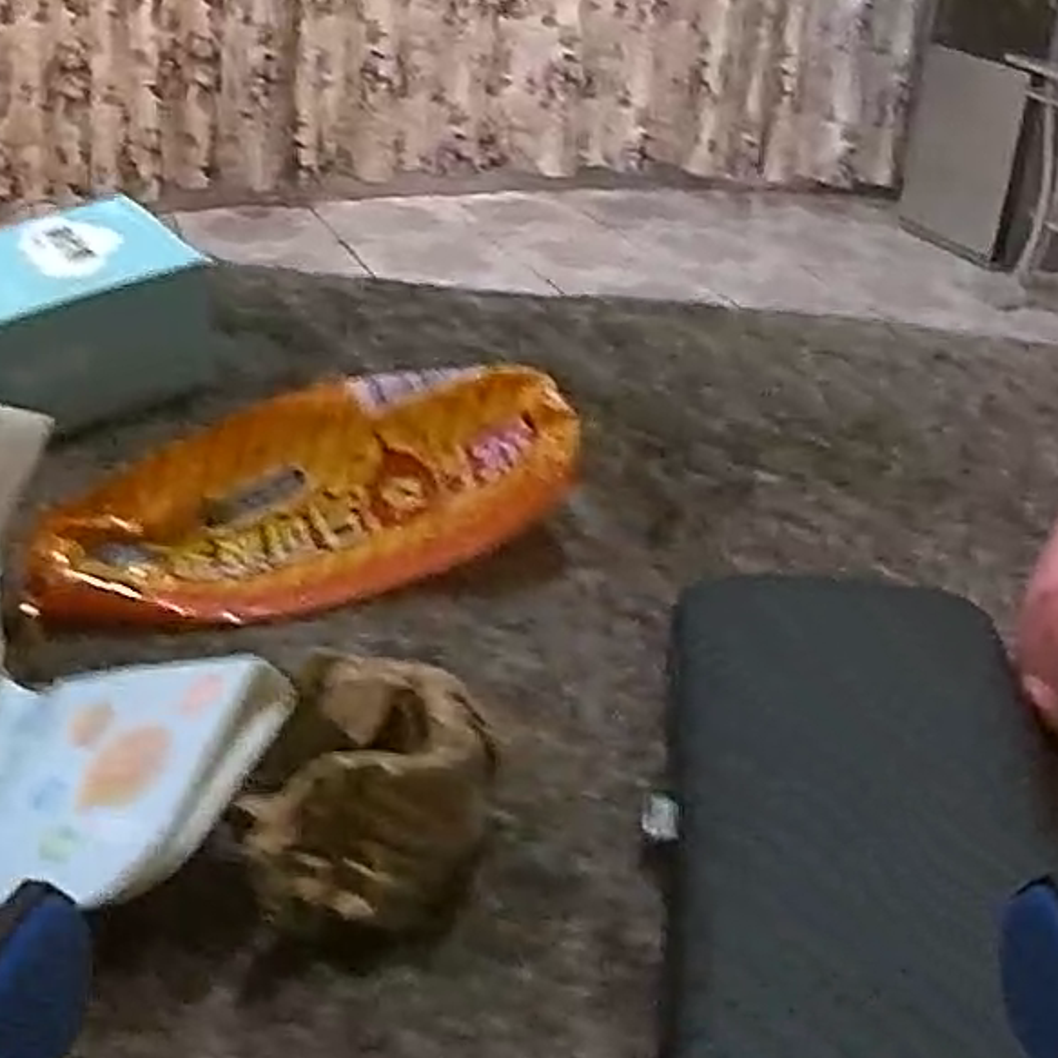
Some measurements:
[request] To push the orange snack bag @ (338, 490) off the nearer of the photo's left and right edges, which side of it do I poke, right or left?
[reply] right
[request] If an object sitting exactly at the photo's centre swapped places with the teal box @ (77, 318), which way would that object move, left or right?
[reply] left
